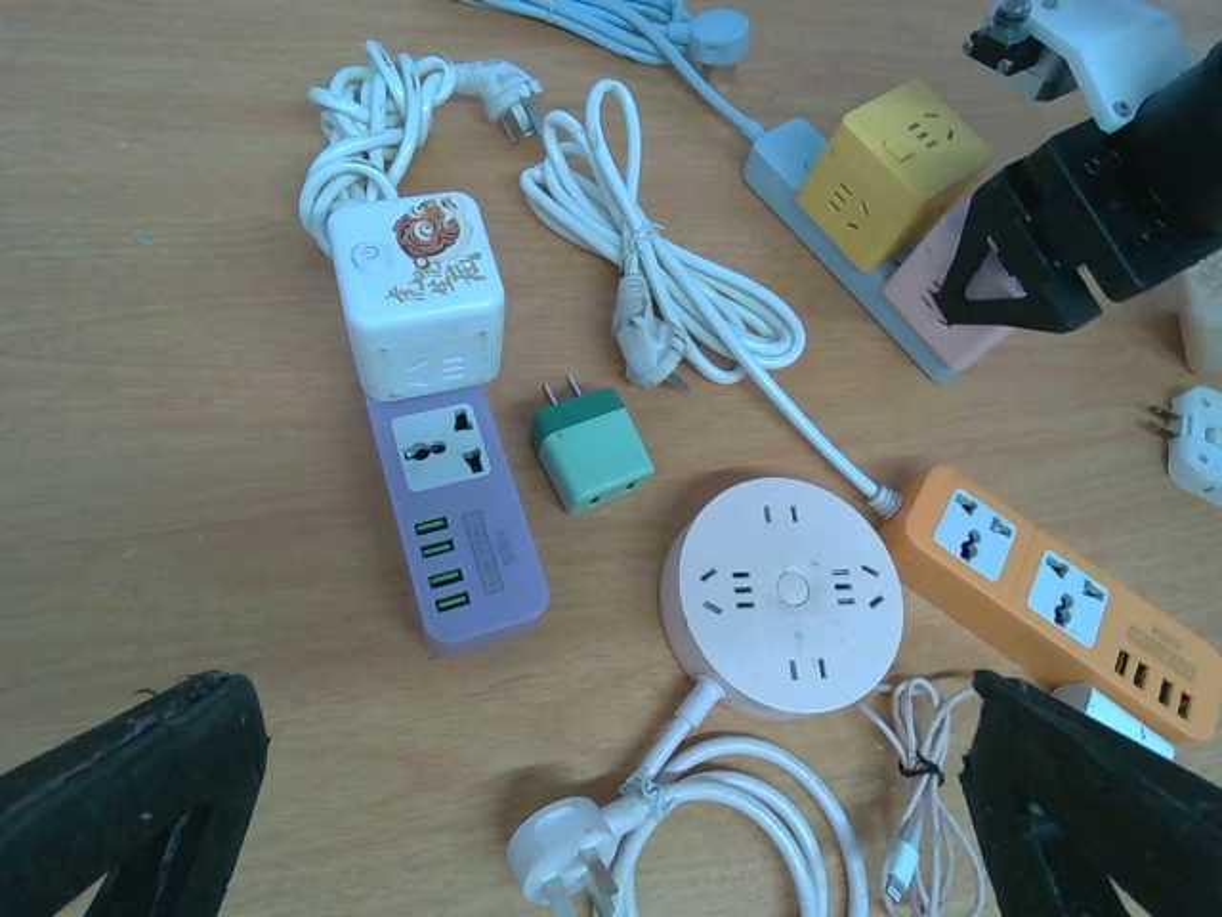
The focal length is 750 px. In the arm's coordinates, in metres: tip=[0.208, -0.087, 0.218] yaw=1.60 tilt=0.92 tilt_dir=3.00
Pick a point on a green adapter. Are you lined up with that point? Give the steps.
Green adapter: at (587, 444)
Where the gripper would land, going straight down: (488, 776)
Error right in the image ≈ 0.030 m
Error up in the image ≈ 0.132 m
Image right, in the arm's axes = (cos(yaw), sin(yaw)) = (cos(1.60), sin(1.60)) = (-0.029, 1.000)
Image up, in the arm's axes = (-sin(yaw), cos(yaw)) = (-1.000, -0.029)
Move = error right * image right + error up * image up = 0.030 * (-0.029, 1.000) + 0.132 * (-1.000, -0.029) = (-0.133, 0.026) m
Target = tip + move = (0.208, -0.087) + (-0.133, 0.026) = (0.075, -0.061) m
Length of the move = sqrt((-0.133)^2 + 0.026^2) = 0.136 m
Lined up (within 0.02 m)? 0.136 >= 0.02, so no
